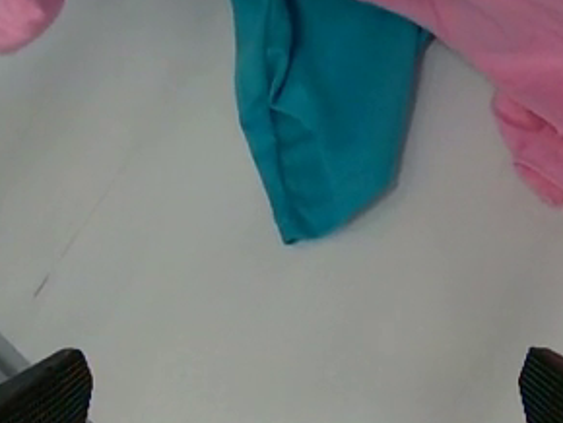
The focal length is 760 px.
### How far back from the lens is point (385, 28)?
42.1 centimetres

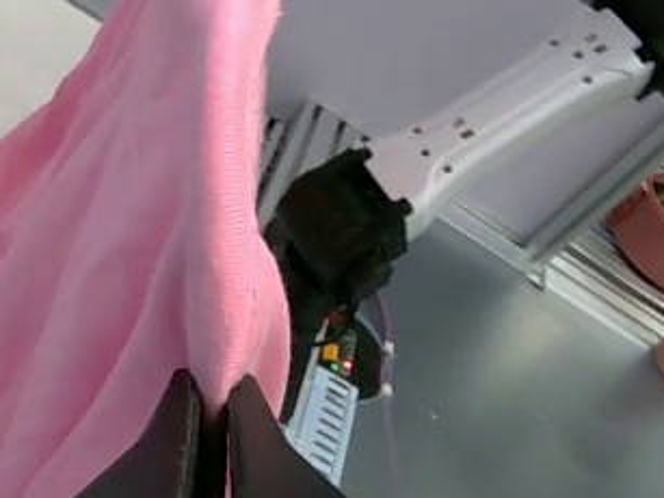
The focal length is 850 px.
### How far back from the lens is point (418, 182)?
56.5 centimetres

